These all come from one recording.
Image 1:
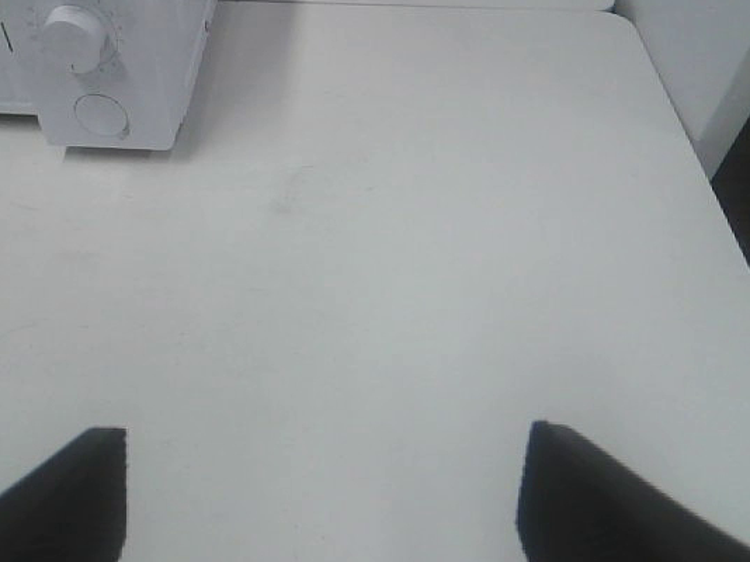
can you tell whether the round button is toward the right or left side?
left
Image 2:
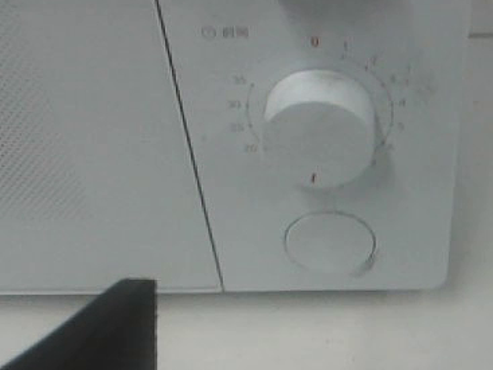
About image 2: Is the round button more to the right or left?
right
